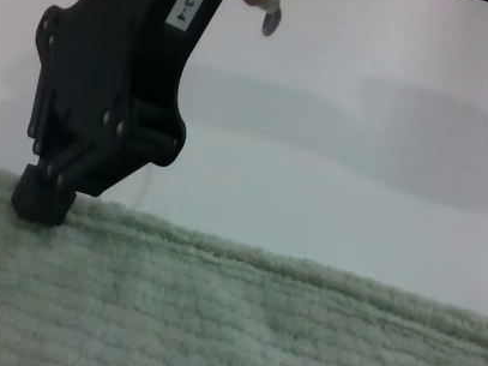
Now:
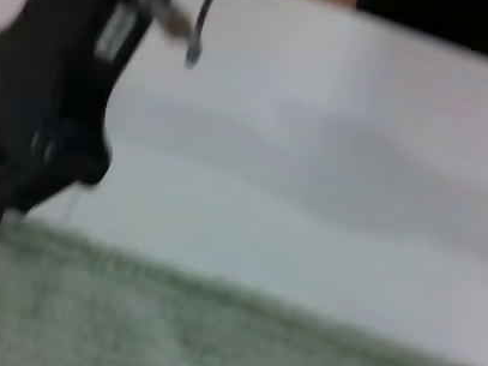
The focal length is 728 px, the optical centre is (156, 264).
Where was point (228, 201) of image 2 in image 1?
[310, 181]
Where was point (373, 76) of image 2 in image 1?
[456, 49]
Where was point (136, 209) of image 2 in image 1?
[214, 192]
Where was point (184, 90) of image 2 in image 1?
[256, 71]
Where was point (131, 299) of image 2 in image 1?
[215, 283]
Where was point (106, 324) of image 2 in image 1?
[190, 310]
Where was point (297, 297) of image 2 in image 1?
[392, 278]
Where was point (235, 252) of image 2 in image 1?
[321, 234]
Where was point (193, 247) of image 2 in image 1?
[276, 230]
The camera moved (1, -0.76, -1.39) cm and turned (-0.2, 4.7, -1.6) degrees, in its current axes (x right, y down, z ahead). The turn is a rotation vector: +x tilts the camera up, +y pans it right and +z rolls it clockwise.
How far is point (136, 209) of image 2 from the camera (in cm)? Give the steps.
Match in image 1: (214, 192)
Lens distortion: small
With the camera's turn undone = (214, 192) rotated by (0.2, -4.7, 1.6) degrees = (156, 190)
Parallax in x = 156 − 136 = 20 px
Pixels from centre = 156 − 156 = 0 px
Depth = (focal length × move right − pixels from centre × move ahead) ÷ parallax = (728 × 1 − 0 × (-1.39)) ÷ 20 = (728 − 0) ÷ 20 = 728 ÷ 20 = 36.4 cm
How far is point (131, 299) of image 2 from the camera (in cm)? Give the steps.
Match in image 1: (215, 283)
Lens distortion: small
With the camera's turn undone = (215, 283) rotated by (0.2, -4.7, 1.6) degrees = (155, 281)
Parallax in x = 155 − 131 = 24 px
Pixels from centre = 155 − 156 = -1 px
Depth = (focal length × move right − pixels from centre × move ahead) ÷ parallax = (728 × 1 − (-1) × (-1.39)) ÷ 24 = (728 − 1.39) ÷ 24 = 726.61 ÷ 24 = 30.3 cm
